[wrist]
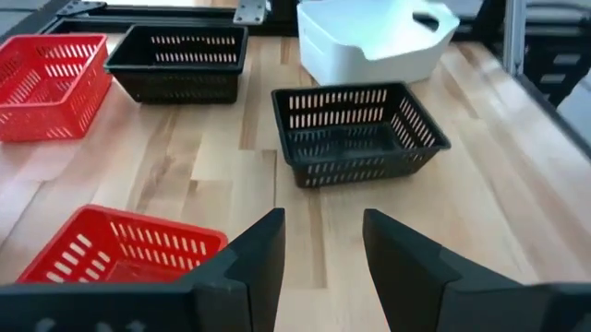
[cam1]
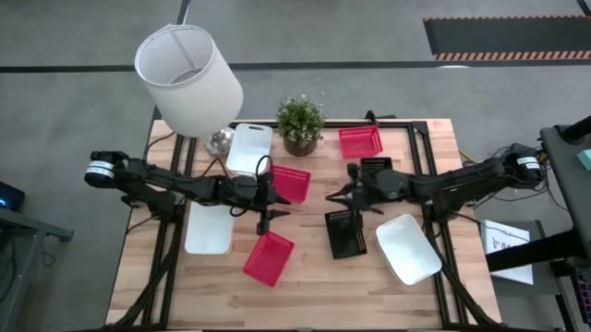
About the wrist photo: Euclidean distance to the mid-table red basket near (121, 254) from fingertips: 207mm.
